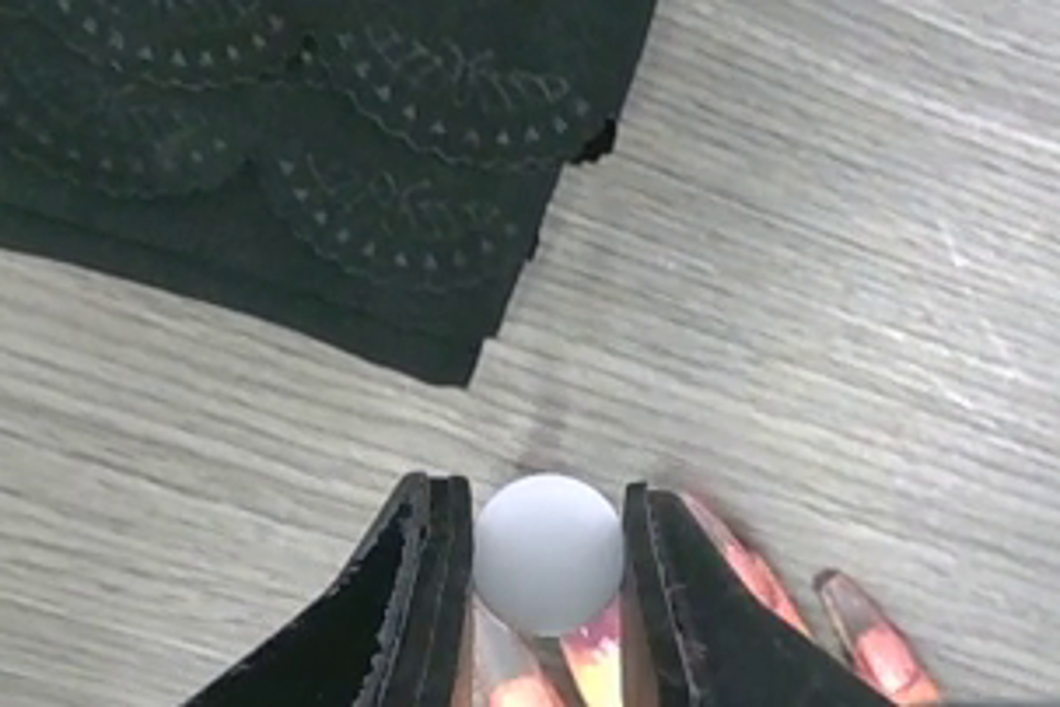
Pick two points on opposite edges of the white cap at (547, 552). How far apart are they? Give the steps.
Physical span ≈ 1.8 cm
Endpoints: (547, 474), (547, 635)
Apparent span = 635 - 474 = 161 px
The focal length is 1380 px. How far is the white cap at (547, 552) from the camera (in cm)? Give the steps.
Depth = focal length * physical span / apparent span = 1380 * 1.8 / 161 = 15.4 cm
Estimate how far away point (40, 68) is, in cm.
16.8
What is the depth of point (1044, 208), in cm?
19.5
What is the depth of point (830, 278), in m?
0.20
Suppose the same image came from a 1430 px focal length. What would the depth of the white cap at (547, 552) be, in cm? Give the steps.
Depth = focal length * physical span / apparent span = 1430 * 1.8 / 161 = 16.0 cm
